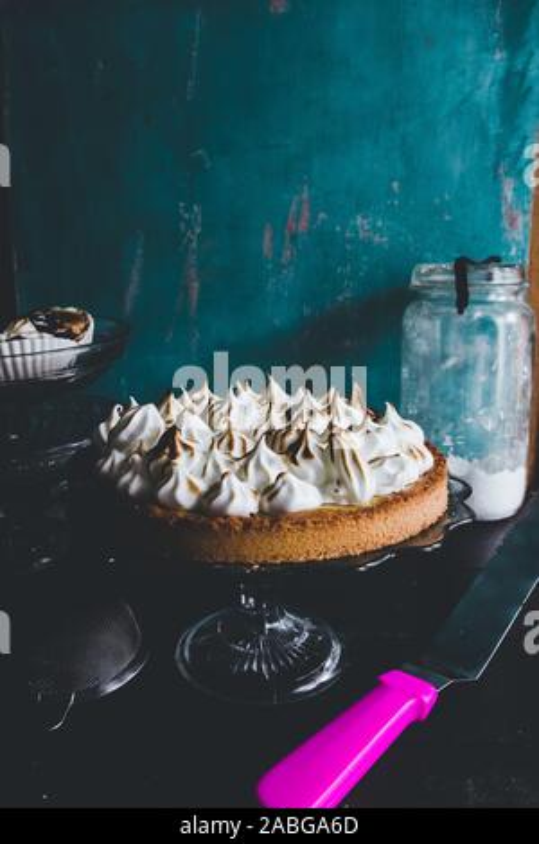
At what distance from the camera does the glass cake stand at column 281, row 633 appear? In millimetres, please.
Roughly 835 mm.
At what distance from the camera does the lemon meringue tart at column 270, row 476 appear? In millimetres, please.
Roughly 729 mm.
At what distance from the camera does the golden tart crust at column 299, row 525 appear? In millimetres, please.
Roughly 694 mm.
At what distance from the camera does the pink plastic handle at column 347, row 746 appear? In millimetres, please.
Roughly 635 mm.
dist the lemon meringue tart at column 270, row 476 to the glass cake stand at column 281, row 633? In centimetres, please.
It comes to 16.1 cm.
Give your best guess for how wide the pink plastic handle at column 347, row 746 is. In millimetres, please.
roughly 34 mm
